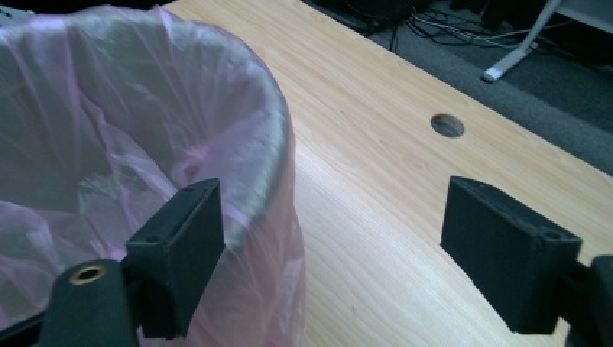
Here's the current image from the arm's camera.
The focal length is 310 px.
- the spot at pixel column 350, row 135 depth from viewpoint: 43.3 centimeters
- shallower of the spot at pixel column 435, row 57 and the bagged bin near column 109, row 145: The bagged bin near column 109, row 145
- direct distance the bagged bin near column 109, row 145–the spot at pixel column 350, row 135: 28.6 centimeters
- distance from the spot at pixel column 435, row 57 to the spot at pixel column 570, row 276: 187.3 centimeters
